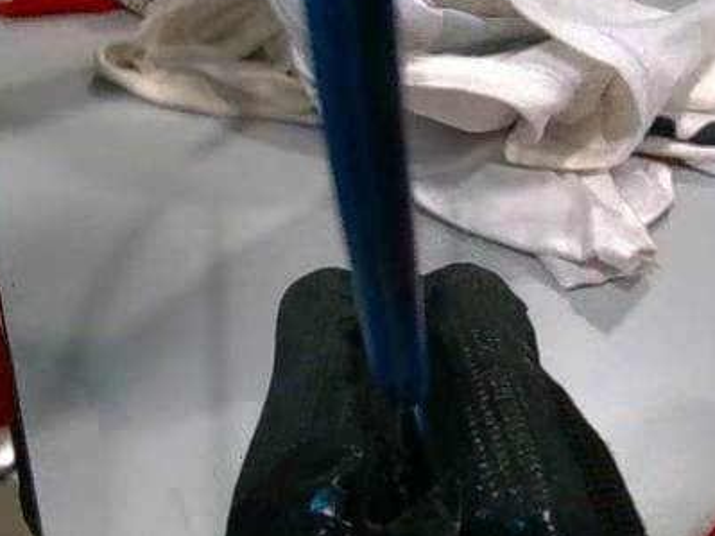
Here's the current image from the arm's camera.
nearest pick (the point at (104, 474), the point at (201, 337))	The point at (104, 474)
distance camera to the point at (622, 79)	321 millimeters
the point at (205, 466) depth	230 millimeters
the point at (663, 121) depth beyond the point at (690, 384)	96 millimeters
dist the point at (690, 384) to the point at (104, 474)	201 millimeters
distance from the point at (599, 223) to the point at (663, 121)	91 millimeters
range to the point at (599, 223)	301 millimeters
